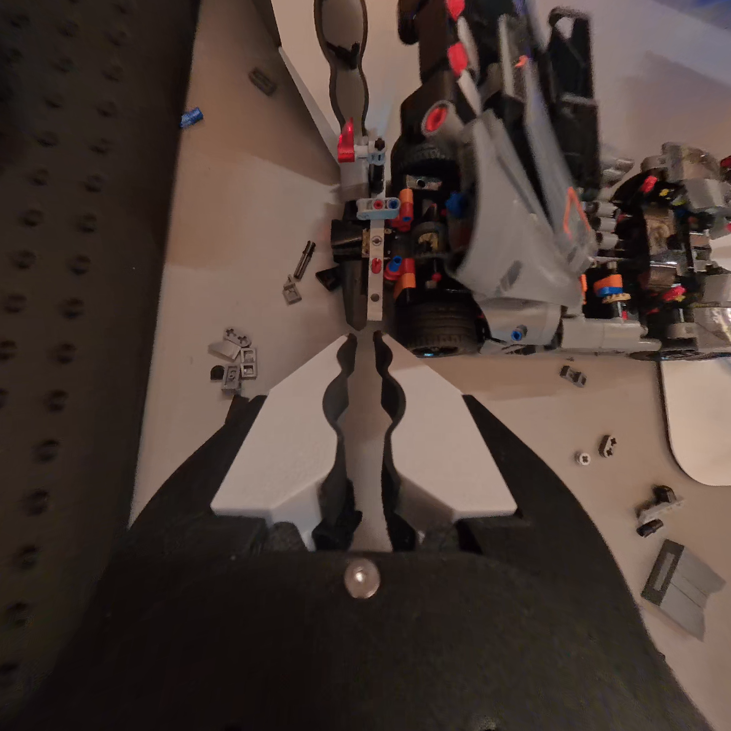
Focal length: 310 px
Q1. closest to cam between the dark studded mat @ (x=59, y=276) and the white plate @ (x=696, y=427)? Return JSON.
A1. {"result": "dark studded mat"}

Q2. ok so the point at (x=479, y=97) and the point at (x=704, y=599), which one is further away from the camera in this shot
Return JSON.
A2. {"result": "point at (x=704, y=599)"}

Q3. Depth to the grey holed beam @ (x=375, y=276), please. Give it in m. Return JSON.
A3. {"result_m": 0.166}

